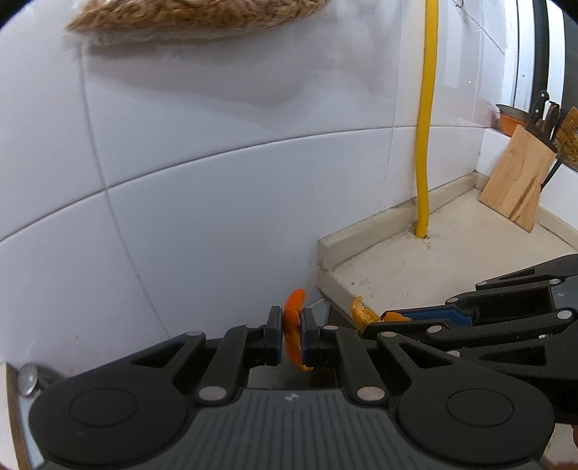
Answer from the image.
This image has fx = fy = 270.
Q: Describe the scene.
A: A black gripper holds a small orange item in front of a white tiled wall with a yellow pipe running down it. To the right is a beige counter with a wooden board and some dark-handled utensils at the back. Another black mechanical part juts in from the right, near a second small orange item.
Q: The point at x=293, y=325 closer than 2.2 inches to the lens? Answer yes or no.
A: No.
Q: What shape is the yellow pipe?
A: It is long, thin and slightly curved.
Q: depth of the yellow pipe at x=422, y=144
A: 12.6 inches.
